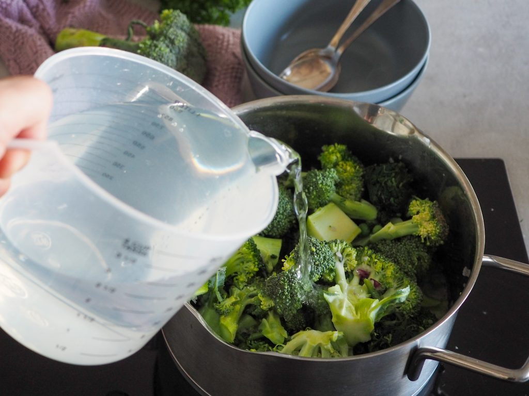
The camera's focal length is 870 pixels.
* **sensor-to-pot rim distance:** 24 inches
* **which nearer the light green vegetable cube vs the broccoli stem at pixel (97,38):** the light green vegetable cube
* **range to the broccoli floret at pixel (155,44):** 29 inches
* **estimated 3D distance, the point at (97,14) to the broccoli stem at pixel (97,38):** 2 inches
